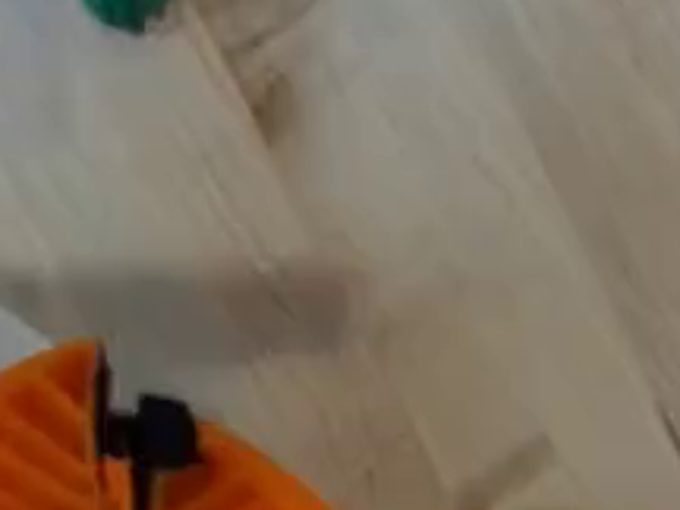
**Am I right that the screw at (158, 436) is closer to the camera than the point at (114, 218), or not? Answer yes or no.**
yes

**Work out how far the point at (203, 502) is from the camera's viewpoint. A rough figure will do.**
Close to 17 cm.

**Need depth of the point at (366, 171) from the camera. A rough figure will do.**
It's about 45 cm away.

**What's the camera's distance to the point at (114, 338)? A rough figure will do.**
That's 42 cm.

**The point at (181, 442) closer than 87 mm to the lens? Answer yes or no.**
no

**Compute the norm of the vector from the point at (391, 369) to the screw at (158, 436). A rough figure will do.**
Somewhere around 27 cm.

